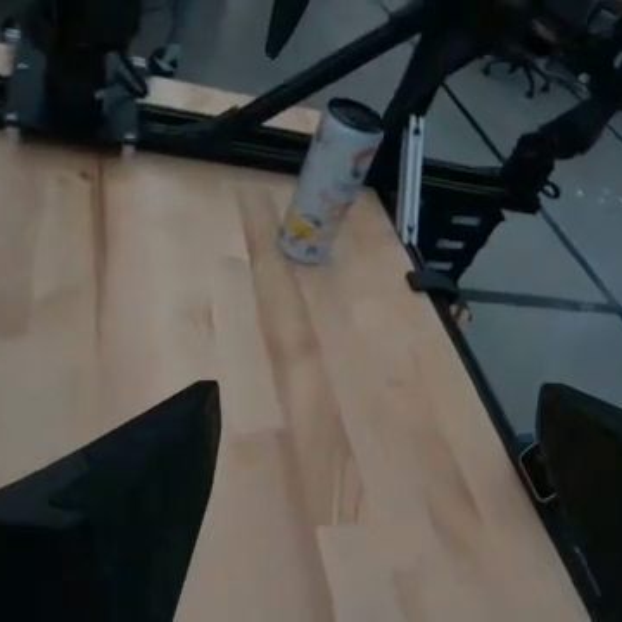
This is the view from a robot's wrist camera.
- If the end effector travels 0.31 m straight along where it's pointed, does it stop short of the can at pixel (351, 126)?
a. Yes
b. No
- a
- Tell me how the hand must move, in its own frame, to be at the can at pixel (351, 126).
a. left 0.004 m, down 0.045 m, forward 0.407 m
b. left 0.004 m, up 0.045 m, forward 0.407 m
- b
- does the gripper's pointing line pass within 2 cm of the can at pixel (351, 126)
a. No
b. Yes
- a
